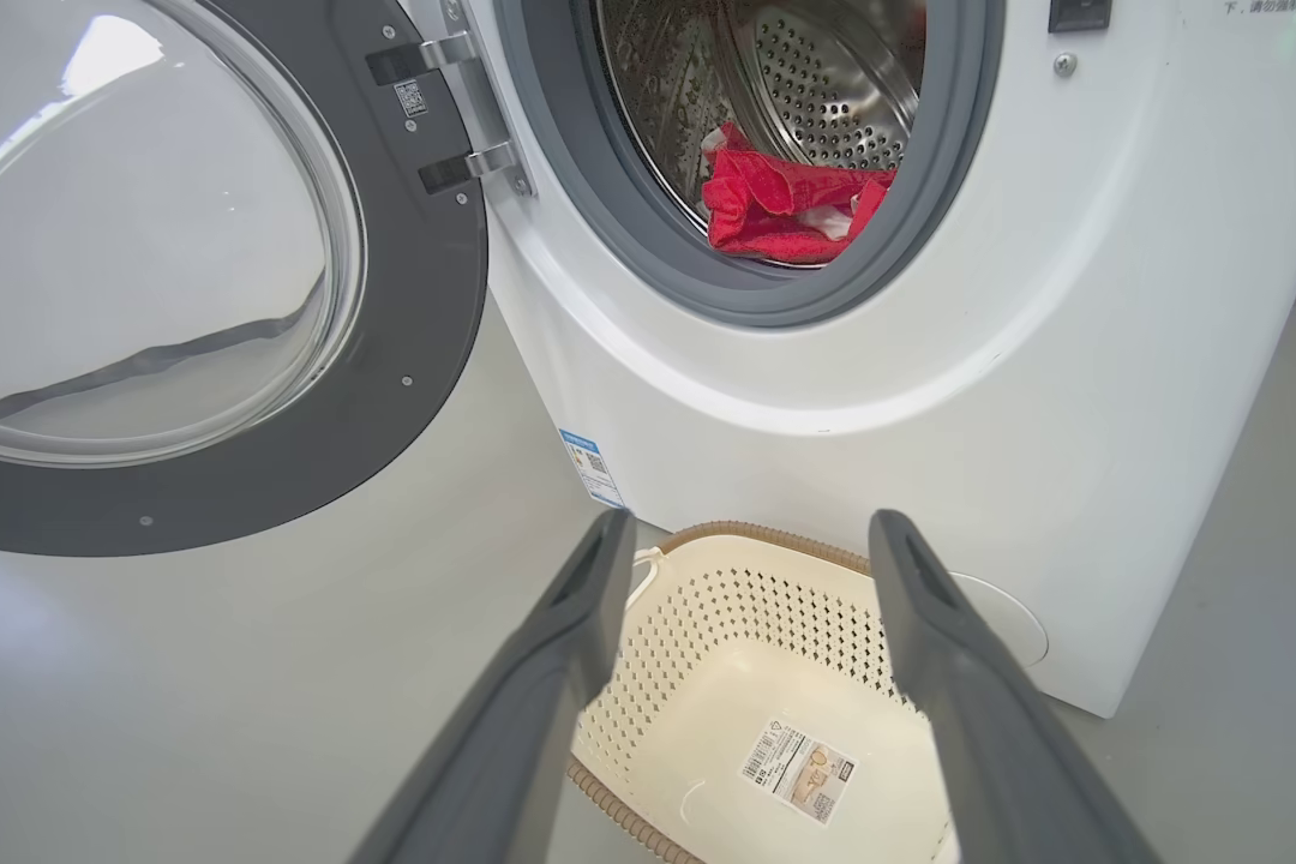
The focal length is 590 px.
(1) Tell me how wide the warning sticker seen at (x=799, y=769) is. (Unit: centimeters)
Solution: 4.5 centimeters
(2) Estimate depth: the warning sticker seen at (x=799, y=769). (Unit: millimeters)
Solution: About 422 millimeters from the camera.
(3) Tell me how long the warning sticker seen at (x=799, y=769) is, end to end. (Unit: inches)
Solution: It's 2.8 inches long.
